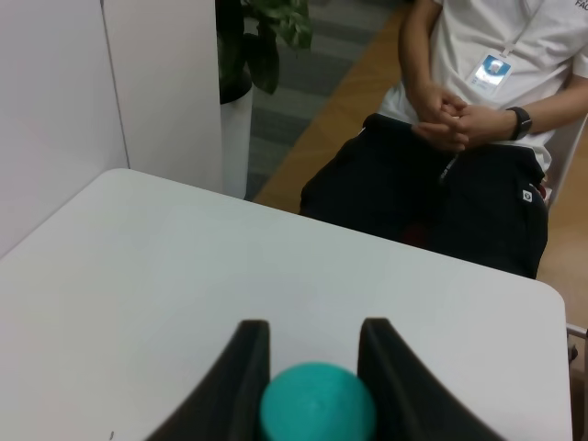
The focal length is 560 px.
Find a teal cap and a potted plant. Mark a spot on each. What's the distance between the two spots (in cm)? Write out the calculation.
Teal cap: at (333, 412), depth ≈ 10.0 cm
Potted plant: at (248, 55), depth ≈ 152.3 cm
Difference across the image ≈ 51.4 cm
Depth difference = 152.3 - 10.0 = 142.3 cm
Distance = √(difference across the image² + depth difference²) = √(51.4² + 142.3²) = 151.3 cm
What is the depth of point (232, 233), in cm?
61.0
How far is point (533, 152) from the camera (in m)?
1.121
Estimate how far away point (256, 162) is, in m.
2.054
